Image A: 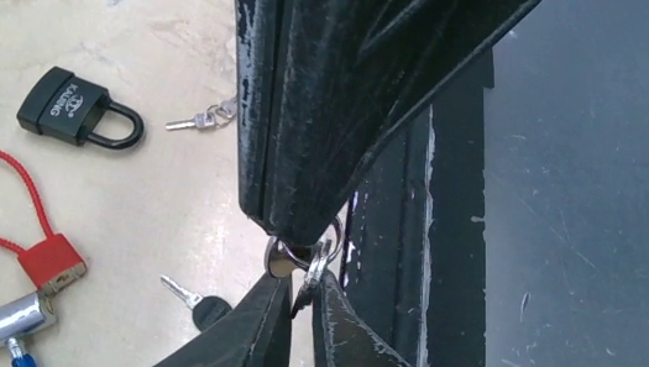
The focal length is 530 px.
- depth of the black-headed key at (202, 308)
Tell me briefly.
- About 0.376 meters.
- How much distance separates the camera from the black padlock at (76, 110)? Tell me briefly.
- The camera is 0.415 meters from the black padlock at (76, 110).
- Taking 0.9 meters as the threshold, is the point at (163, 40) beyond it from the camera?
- No
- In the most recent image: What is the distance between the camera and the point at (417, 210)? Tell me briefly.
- I'd say 0.438 meters.
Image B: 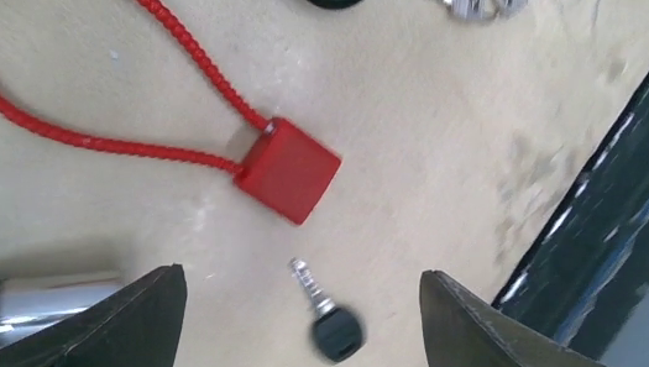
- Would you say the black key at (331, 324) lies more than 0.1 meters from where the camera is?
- Yes
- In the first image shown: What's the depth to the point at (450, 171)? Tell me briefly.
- 0.461 meters, roughly.
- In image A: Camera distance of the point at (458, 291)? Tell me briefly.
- 0.407 meters, roughly.
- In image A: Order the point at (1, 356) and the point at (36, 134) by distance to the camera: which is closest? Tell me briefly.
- The point at (1, 356) is nearer.
